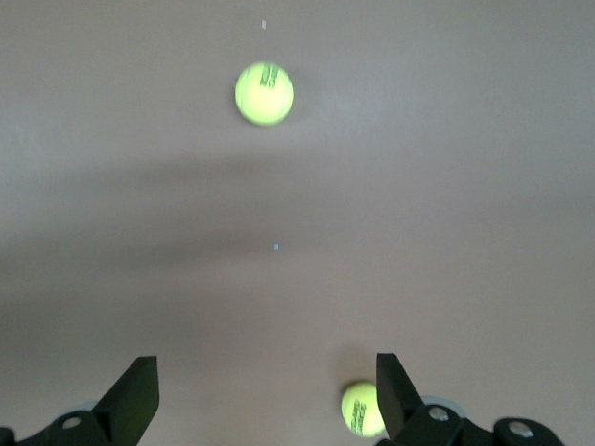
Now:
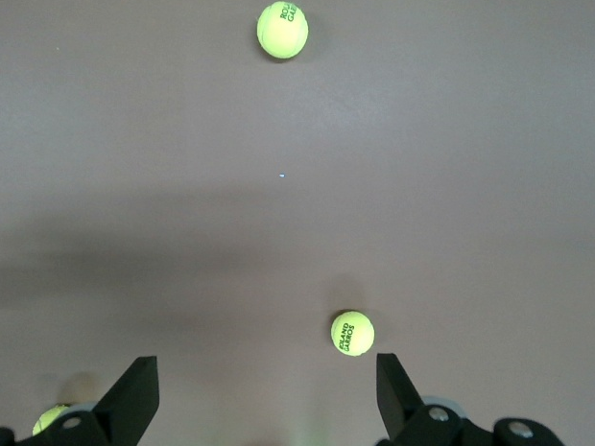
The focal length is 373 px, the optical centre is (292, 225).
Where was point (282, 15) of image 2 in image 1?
[262, 82]
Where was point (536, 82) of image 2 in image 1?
[555, 123]
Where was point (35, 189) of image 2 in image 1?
[9, 280]
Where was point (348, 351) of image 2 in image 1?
[362, 432]
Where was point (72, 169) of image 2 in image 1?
[46, 256]
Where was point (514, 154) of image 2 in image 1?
[534, 204]
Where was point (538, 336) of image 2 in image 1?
[570, 392]
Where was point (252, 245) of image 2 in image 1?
[250, 321]
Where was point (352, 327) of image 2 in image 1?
[364, 406]
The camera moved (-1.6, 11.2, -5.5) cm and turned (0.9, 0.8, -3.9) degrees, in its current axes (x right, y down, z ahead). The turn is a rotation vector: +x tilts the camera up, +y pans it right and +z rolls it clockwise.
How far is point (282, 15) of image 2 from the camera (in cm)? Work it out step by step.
Match in image 1: (262, 82)
Lens distortion: small
Without the rotation = (262, 82) rotated by (-0.9, -0.8, 3.9) degrees = (267, 87)
Shift in y = 87 − 15 = 72 px
Pixels from centre = 87 − 225 = -138 px
Depth = (focal length × move down − pixels from centre × move ahead) / shift = (373 × 11.2 − (-138) × (-5.5)) / 72 = (4177.6 − 759) / 72 = 3418.6 / 72 = 47.5 cm
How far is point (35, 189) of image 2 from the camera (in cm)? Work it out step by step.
Match in image 1: (9, 280)
Lens distortion: small
Without the rotation = (9, 280) rotated by (-0.9, -0.8, 3.9) degrees = (-3, 267)
Shift in y = 267 − 189 = 78 px
Pixels from centre = 267 − 225 = 42 px
Depth = (focal length × move down − pixels from centre × move ahead) / shift = (373 × 11.2 − 42 × (-5.5)) / 78 = (4177.6 − (-231)) / 78 = 4408.6 / 78 = 56.5 cm
